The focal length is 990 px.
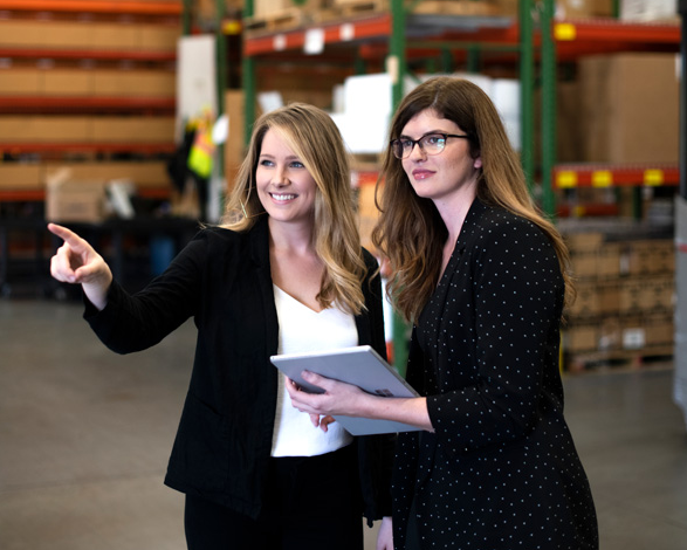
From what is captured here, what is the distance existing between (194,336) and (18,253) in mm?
5019

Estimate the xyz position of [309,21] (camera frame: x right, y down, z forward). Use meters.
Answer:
(-0.24, -1.79, 6.96)

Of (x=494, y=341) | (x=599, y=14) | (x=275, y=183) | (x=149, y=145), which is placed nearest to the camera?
(x=494, y=341)

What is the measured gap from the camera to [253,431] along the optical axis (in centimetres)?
212

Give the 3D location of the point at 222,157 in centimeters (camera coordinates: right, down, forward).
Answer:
(-123, -120, 1006)

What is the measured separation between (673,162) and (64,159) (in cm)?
797

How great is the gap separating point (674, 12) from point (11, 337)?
18.6ft

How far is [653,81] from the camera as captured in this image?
6.73 meters

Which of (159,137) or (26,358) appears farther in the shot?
(159,137)

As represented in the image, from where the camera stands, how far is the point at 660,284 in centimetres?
700

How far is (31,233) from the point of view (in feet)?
41.7

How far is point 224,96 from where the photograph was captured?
10.7m

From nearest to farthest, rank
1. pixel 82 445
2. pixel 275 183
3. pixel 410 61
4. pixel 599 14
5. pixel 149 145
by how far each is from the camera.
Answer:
pixel 275 183
pixel 82 445
pixel 599 14
pixel 410 61
pixel 149 145

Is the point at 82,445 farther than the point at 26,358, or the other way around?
the point at 26,358

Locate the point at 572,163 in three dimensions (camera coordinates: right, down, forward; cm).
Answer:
(164, -80, 707)

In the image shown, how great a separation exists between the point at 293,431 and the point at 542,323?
655 millimetres

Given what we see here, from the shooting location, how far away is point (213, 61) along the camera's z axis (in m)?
10.9

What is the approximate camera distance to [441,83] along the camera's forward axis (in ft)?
6.40

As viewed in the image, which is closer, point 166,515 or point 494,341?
point 494,341

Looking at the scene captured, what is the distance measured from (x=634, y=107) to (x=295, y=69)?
529 centimetres

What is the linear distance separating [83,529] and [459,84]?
2774 mm

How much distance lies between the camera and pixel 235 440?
212cm

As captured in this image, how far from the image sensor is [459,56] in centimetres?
885
